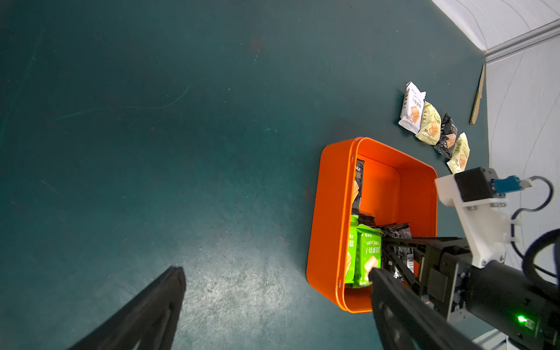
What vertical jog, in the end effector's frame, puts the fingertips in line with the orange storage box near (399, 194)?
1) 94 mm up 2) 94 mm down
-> 2
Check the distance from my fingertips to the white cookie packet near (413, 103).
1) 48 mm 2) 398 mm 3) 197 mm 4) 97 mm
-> 2
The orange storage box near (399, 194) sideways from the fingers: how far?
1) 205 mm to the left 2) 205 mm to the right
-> 2
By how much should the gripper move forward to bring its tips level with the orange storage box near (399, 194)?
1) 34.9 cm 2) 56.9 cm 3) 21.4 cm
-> 3
